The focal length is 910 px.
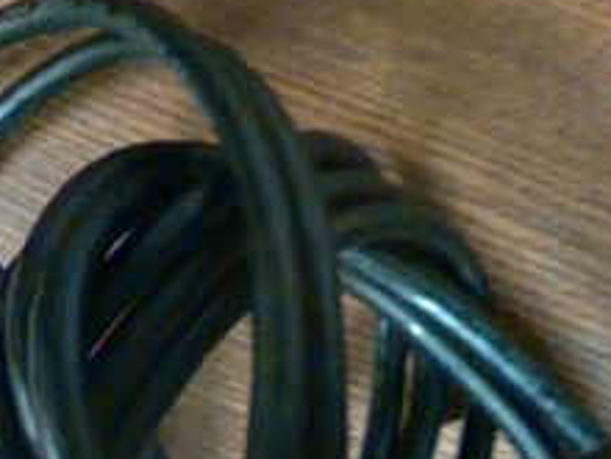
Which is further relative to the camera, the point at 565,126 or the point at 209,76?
the point at 565,126

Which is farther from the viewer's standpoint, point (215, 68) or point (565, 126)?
point (565, 126)

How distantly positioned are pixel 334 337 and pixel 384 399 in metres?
0.052

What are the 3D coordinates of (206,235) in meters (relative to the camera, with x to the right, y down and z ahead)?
(-0.012, 0.001, 0.104)

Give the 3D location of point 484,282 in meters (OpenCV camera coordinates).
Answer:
(0.028, 0.008, 0.145)

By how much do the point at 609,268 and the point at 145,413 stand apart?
0.083m

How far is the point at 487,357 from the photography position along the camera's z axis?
13.2 centimetres

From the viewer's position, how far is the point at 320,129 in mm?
148

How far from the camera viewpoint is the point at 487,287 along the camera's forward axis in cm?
14.6

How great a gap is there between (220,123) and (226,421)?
2.84 inches

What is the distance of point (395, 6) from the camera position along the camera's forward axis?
146mm

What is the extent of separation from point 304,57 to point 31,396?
0.082 meters

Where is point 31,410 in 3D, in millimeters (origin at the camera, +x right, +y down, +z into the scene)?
(-26, 17, 84)

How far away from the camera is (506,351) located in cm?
13.2

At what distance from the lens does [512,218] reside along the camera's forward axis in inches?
5.83

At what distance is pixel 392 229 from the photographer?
126 millimetres

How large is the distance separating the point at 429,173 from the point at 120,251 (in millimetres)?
63

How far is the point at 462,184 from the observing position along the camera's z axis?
0.148m

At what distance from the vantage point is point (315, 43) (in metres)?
0.147

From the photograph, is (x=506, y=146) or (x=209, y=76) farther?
(x=506, y=146)

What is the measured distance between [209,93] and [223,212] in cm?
1.4
